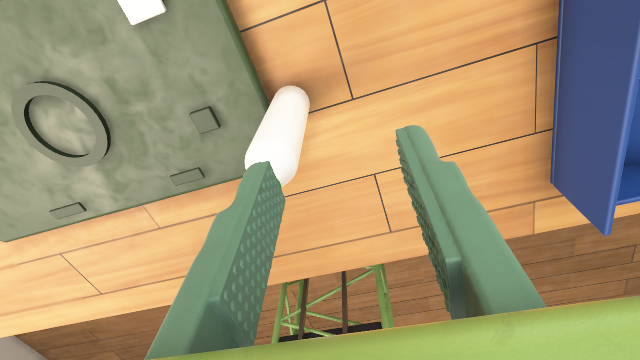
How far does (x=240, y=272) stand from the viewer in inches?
3.61

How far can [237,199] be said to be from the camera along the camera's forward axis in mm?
116

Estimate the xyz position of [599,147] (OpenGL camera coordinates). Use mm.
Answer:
(300, 35, -348)

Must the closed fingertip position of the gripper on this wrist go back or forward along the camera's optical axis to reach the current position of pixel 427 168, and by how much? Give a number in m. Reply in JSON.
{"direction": "back", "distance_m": 0.049}

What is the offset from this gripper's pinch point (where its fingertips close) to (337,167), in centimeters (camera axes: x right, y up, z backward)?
(1.9, 0.8, -33.4)

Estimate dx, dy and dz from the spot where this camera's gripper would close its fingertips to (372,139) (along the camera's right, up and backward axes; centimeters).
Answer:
(6.6, 4.6, -30.7)

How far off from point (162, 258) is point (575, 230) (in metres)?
1.69

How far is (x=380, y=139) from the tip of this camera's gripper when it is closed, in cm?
32.0

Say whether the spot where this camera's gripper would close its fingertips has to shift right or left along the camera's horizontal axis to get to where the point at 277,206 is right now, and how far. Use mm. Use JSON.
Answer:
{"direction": "left", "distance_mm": 25}

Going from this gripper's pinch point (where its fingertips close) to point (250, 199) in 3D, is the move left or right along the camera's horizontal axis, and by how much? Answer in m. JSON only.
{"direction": "left", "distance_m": 0.032}

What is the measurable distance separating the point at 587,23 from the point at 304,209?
16.07 inches

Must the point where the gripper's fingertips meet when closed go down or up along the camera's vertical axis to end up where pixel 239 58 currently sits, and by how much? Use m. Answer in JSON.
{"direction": "up", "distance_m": 0.132}

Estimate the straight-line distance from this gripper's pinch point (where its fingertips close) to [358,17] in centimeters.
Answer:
28.8

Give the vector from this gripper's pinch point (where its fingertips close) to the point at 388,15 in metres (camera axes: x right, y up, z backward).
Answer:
(0.071, 0.177, -0.223)

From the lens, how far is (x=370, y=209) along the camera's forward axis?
51.9 cm

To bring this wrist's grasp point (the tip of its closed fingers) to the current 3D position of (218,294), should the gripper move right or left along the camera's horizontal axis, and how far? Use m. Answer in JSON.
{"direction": "left", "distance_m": 0.032}

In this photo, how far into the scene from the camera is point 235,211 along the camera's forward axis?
10.8cm

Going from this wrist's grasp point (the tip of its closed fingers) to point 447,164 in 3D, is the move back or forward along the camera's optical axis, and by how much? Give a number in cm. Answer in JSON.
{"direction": "back", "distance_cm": 4.9}

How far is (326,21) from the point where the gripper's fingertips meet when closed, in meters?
0.29

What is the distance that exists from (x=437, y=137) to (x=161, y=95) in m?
0.37
